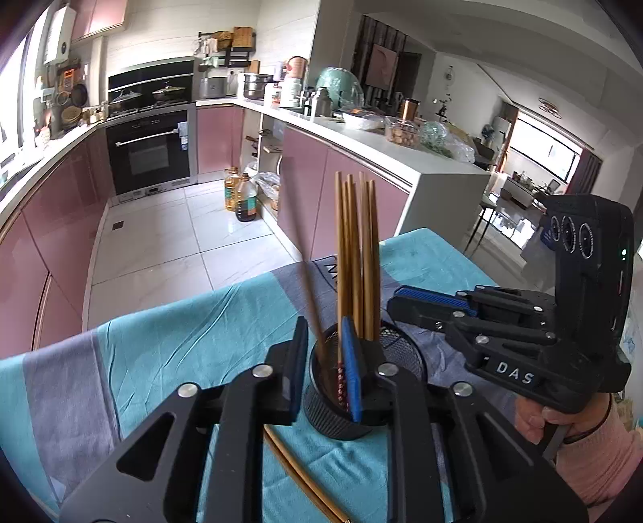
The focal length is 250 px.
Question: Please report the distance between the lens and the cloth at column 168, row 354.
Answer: 8.7 inches

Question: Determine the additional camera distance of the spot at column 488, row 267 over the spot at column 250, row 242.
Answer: 25.5 inches

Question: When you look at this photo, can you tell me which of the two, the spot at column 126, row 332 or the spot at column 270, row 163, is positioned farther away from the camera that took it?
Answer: the spot at column 270, row 163

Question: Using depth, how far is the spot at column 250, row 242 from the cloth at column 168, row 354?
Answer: 53.4 inches

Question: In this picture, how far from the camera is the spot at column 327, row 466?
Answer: 6.7 inches

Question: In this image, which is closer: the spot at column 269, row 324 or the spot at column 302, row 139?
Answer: the spot at column 269, row 324

